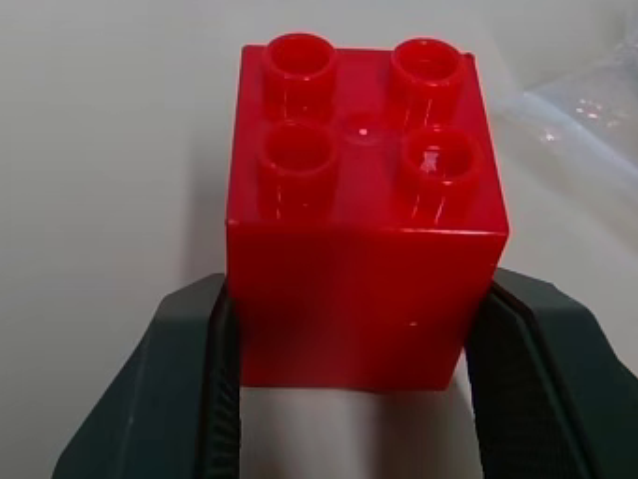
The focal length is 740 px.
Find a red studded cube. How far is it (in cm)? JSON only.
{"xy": [365, 208], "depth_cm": 7.9}
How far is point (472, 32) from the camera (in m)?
0.174
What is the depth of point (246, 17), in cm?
17.3
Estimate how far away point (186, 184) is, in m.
0.133
